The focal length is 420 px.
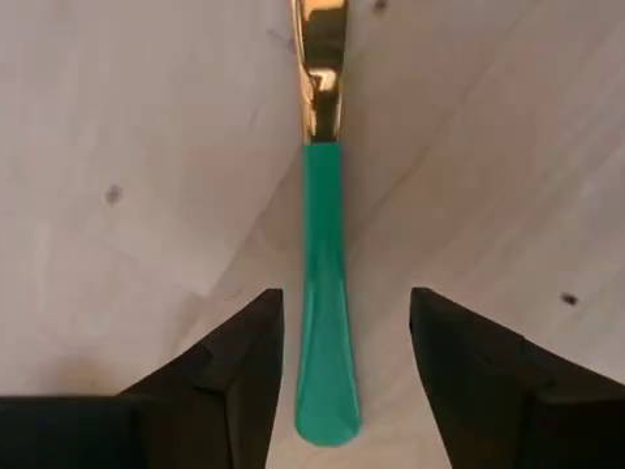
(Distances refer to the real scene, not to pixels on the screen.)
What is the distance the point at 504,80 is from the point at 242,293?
8.8 cm

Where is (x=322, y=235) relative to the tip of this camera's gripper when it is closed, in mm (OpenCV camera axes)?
(-7, -20, 1)

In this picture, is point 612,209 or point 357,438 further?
point 357,438

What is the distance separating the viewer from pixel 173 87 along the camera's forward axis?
0.10m

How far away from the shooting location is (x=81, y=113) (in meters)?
0.11

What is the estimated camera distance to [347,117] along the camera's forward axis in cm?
10.3

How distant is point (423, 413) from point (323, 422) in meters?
0.03

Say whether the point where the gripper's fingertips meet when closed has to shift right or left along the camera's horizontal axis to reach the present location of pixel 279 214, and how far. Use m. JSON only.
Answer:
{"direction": "left", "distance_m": 0.019}

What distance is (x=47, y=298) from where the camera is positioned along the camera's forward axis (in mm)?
128

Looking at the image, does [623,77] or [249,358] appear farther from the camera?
[623,77]

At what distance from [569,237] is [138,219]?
116 millimetres

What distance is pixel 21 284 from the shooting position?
0.414ft

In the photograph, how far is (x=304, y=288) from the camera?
120 millimetres

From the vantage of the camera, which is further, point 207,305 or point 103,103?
point 207,305

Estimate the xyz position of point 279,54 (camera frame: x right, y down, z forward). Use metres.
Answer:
(-0.008, -0.042, 0.098)

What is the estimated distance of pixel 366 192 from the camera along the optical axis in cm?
11.0

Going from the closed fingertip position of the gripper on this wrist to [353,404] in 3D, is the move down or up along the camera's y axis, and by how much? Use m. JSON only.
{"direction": "down", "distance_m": 0.034}

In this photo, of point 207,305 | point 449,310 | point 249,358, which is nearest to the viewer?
point 249,358

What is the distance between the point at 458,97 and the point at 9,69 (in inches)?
4.31

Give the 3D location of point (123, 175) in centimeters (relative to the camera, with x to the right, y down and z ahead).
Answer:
(-5.0, -1.6, 11.1)

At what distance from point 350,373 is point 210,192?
2.68 inches

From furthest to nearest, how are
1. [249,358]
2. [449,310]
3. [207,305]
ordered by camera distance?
[207,305] → [449,310] → [249,358]

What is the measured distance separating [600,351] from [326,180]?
0.10 meters

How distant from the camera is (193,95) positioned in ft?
0.34

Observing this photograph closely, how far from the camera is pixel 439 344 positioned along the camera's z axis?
90mm

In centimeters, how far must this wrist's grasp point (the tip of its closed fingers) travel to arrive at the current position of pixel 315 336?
1.7

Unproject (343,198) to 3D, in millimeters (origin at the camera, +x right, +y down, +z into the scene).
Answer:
(8, -9, 111)
